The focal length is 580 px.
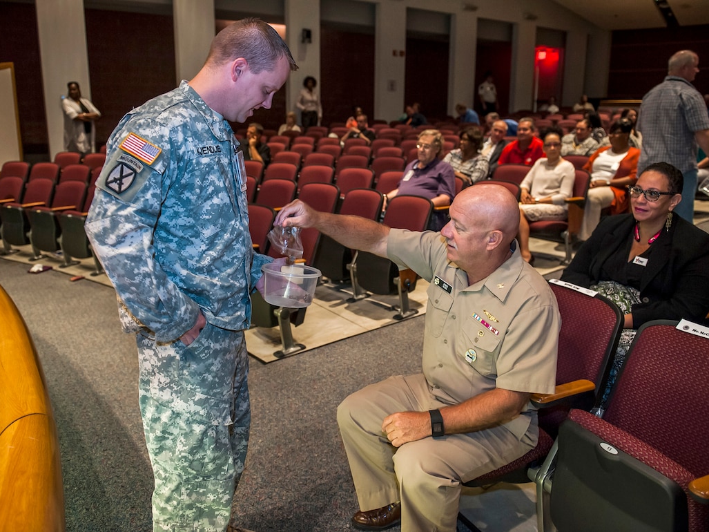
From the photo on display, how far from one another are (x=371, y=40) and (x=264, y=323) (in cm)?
1351

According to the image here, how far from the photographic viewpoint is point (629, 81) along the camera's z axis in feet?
61.5

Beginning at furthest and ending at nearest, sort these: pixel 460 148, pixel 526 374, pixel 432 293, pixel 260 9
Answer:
pixel 260 9 → pixel 460 148 → pixel 432 293 → pixel 526 374

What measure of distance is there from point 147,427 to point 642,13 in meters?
19.2

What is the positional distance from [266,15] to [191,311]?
12427 mm

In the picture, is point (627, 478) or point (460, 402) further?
point (460, 402)

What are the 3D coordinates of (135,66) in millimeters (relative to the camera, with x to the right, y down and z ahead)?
(-4562, -4154, 12143)

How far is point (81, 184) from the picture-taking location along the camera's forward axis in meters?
5.39

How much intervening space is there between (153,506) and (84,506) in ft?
2.13

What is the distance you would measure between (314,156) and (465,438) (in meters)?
5.30

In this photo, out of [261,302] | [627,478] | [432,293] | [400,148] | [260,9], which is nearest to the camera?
[627,478]

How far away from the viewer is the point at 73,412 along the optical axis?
266 cm

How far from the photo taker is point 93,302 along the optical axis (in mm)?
4209

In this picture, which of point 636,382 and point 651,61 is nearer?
point 636,382

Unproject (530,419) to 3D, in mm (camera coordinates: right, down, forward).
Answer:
(517, 451, 1700)

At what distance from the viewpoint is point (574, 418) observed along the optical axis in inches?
59.4

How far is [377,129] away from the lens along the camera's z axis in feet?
35.3

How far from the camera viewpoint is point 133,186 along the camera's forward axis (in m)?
1.24

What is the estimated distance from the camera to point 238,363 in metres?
1.64

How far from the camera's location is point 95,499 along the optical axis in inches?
81.1

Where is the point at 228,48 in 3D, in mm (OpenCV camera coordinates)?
(-290, -502, 1344)

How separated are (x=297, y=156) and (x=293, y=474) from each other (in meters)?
5.01

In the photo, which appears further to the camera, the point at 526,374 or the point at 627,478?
the point at 526,374
